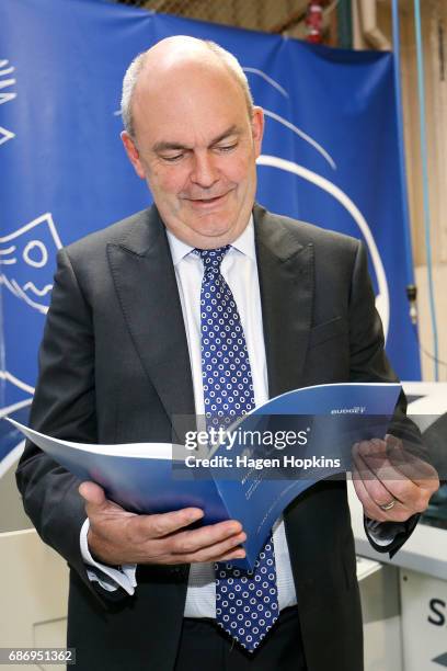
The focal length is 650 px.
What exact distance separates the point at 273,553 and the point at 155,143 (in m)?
0.65

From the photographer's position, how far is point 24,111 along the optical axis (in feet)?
7.02

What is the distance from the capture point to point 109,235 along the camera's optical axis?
1070 mm

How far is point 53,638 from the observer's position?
5.97 ft

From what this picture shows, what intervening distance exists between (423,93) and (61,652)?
107 inches

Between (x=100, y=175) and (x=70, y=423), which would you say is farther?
(x=100, y=175)

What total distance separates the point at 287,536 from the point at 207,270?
43cm

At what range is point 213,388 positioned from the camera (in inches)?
37.4

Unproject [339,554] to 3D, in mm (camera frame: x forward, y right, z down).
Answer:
(1031, 185, 349)

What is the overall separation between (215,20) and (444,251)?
157 cm

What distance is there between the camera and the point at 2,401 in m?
2.07

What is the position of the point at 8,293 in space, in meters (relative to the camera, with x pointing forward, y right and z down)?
(2.10, -0.70, -0.14)

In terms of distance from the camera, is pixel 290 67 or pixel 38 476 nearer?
pixel 38 476

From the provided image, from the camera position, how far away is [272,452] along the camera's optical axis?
0.73m

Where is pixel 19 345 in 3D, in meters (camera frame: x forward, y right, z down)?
(2.12, -0.67, 0.03)

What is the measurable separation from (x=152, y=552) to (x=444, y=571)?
1.01 metres

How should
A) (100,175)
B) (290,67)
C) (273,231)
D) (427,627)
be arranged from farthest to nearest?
(290,67), (100,175), (427,627), (273,231)

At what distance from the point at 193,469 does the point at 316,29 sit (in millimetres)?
2832

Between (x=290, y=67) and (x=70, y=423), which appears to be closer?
(x=70, y=423)

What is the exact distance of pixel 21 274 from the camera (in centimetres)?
211

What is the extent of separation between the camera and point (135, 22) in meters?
2.35

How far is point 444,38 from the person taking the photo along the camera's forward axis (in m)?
2.84

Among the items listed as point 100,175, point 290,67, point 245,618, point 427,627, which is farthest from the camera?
point 290,67
